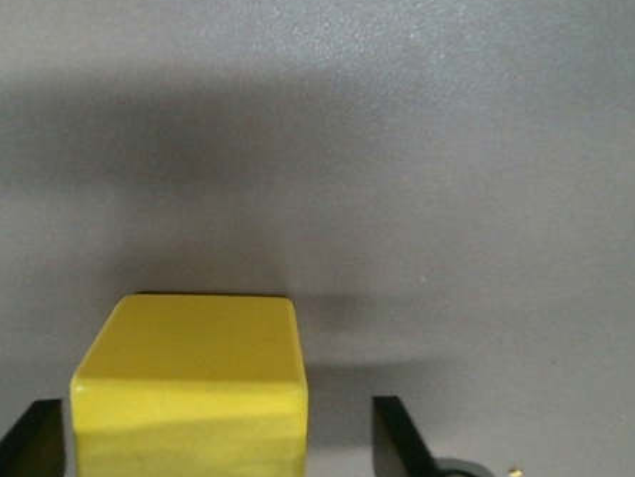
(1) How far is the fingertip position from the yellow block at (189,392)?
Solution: Approximately 0.060 m.
